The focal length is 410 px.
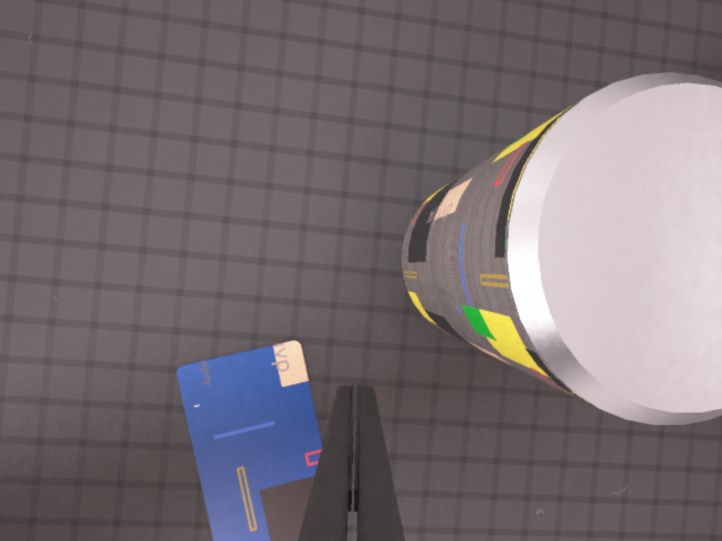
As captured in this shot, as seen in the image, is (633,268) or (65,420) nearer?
(633,268)

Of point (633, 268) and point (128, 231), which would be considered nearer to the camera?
point (633, 268)

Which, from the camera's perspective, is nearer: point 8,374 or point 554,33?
point 8,374

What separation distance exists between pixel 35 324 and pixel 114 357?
0.034 m

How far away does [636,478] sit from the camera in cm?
20.1

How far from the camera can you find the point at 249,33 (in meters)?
0.179

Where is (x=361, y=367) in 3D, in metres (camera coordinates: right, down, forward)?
(0.000, 0.044, 0.186)

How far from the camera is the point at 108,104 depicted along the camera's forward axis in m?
0.173

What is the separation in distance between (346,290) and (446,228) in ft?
0.238

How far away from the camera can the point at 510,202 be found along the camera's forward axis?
8.3cm

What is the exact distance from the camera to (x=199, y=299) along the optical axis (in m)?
0.178

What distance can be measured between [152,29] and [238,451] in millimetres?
185

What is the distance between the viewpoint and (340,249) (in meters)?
0.184

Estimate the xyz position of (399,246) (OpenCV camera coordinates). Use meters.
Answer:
(0.018, -0.011, 0.187)

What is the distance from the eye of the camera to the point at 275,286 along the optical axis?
0.594 ft

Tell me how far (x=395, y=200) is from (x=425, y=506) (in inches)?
5.59

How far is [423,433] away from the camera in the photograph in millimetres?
189
